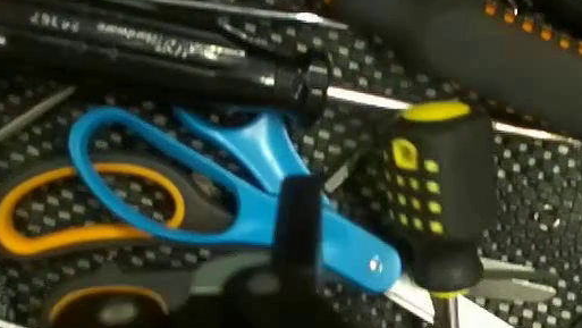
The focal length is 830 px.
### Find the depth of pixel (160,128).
26.1cm.

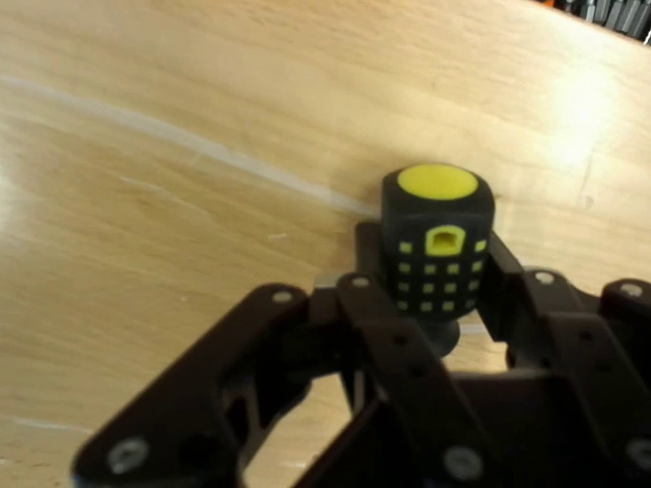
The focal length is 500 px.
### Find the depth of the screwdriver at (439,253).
14.6cm.

